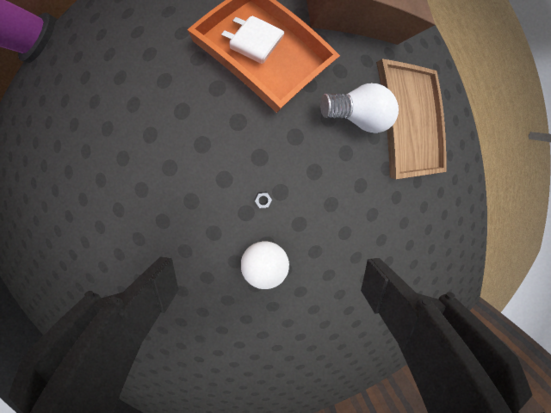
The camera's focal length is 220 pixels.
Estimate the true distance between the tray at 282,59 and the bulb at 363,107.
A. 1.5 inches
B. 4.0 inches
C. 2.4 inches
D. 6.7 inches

B

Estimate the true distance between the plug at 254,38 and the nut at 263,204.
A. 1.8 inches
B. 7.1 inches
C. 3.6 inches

B

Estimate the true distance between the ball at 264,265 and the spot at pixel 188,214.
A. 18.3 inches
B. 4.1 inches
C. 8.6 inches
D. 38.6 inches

B

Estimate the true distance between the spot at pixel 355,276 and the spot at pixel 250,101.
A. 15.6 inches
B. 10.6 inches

B

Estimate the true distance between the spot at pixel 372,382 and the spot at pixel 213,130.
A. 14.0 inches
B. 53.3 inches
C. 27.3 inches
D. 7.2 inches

C

